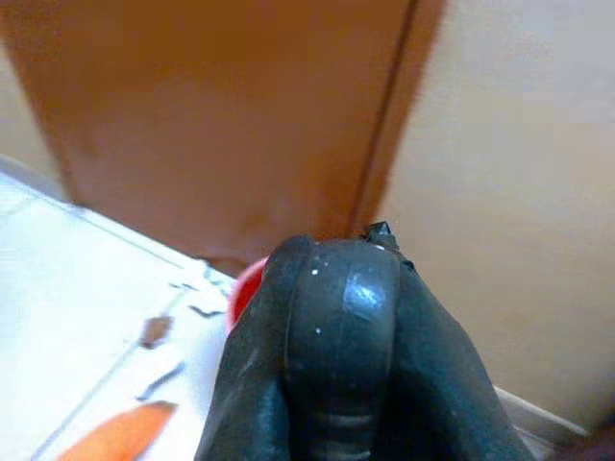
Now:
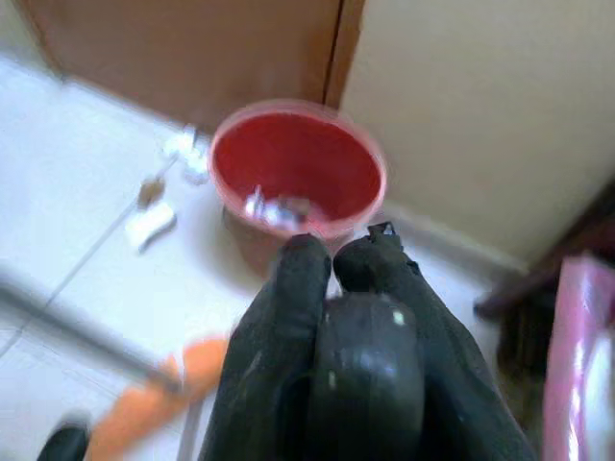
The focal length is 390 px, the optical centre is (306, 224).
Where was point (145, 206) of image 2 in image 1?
[151, 344]
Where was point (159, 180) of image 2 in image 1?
[165, 315]
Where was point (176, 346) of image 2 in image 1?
out of view
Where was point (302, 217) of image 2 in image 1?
hidden
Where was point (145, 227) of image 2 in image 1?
[151, 368]
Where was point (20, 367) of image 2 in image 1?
out of view
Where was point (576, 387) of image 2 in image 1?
out of view
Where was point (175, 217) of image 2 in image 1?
[181, 359]
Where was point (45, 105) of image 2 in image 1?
[58, 232]
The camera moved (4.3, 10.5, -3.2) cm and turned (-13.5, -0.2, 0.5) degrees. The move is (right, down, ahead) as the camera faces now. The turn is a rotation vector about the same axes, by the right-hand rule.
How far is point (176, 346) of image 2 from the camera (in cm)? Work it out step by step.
Same point in image 1: out of view, so can't triangulate
Estimated depth: about 74.8 cm
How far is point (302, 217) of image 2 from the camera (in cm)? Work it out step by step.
Same point in image 1: hidden, so can't triangulate
Estimated depth: about 90.6 cm
